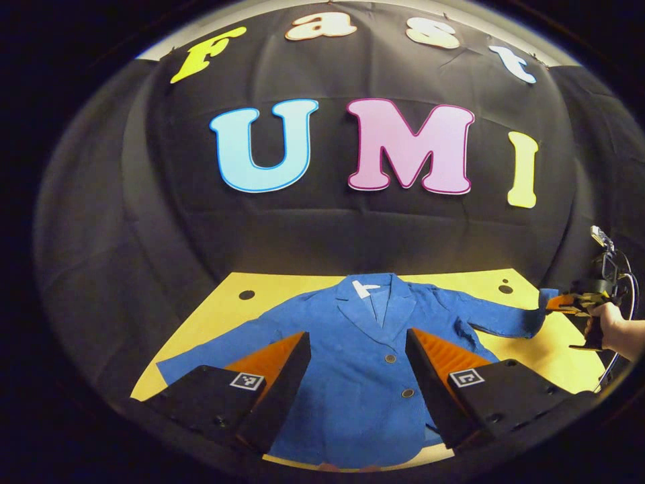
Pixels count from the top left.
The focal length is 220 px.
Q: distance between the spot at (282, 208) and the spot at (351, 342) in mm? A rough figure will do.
475 mm
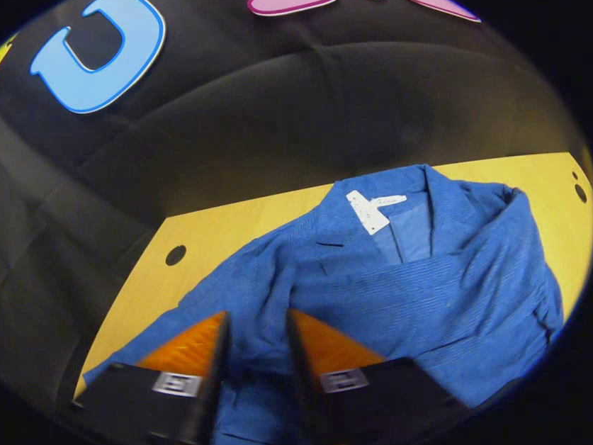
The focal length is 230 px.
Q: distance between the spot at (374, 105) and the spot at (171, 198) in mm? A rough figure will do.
448 mm
